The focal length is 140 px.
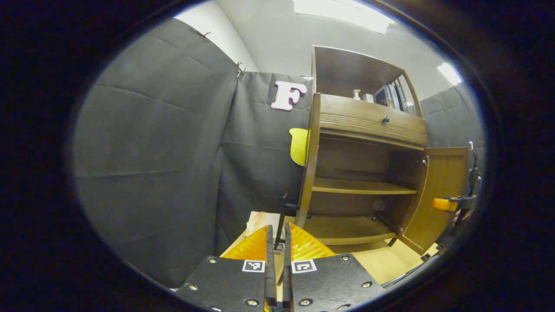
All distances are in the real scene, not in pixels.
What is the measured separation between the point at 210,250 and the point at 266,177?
0.40 m

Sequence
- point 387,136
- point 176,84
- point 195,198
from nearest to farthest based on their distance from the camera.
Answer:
point 387,136 → point 176,84 → point 195,198

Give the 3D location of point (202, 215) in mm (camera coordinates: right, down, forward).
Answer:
(-241, 212, 370)

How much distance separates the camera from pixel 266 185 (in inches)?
15.65

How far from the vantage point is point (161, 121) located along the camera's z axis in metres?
0.26

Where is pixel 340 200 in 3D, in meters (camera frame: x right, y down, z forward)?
(0.141, 0.108, 0.271)

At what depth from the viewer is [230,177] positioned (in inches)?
15.84

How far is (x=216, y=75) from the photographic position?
0.35m

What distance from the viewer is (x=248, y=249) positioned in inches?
3.13

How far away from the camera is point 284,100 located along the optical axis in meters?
0.42

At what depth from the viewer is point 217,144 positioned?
0.39 metres

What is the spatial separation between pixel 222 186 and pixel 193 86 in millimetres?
367

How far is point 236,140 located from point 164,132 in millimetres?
217

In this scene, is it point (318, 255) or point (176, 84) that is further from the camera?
point (176, 84)

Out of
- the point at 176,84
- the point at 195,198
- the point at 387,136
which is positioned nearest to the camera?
the point at 387,136

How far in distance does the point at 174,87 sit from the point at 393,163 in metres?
0.61

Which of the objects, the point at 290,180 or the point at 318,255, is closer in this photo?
the point at 318,255

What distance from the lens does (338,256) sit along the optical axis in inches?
2.41

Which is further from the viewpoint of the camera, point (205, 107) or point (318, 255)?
point (205, 107)

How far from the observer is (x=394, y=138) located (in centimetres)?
14.1

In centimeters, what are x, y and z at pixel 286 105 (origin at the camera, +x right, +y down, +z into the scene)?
(3.1, -19.2, 41.5)

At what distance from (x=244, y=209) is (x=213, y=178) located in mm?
144

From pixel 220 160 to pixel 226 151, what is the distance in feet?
0.13
